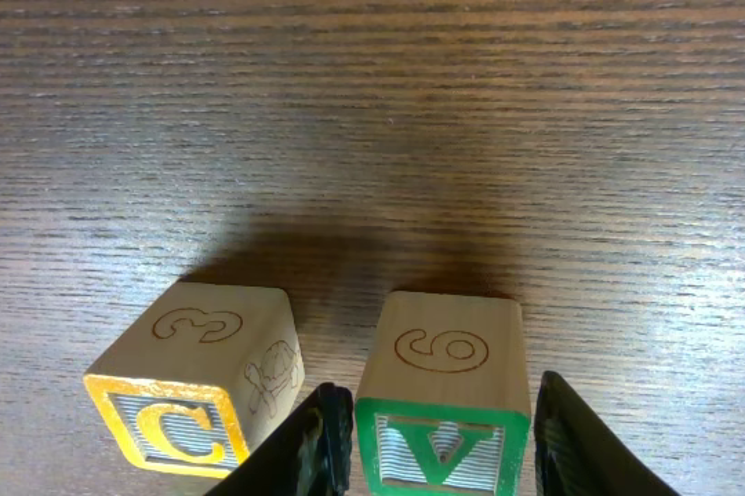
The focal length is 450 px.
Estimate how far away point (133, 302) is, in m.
0.114
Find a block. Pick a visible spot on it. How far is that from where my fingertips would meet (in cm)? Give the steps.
Where the fingertips would meet: at (423, 407), depth ≈ 9.5 cm
Block: at (195, 380), depth ≈ 8.2 cm
Forward = object depth − fingertip depth = 8.2 − 9.5 = -1.3 cm
Right of the fingertips ≈ -4.2 cm
Down from the fingertips ≈ -0.9 cm
Straight-line distance = √(forward² + right² + down²) = √((-1.3)² + (-4.2)² + (-0.9)²) = 4.5 cm
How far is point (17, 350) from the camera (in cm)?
12.9
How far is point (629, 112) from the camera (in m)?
0.076
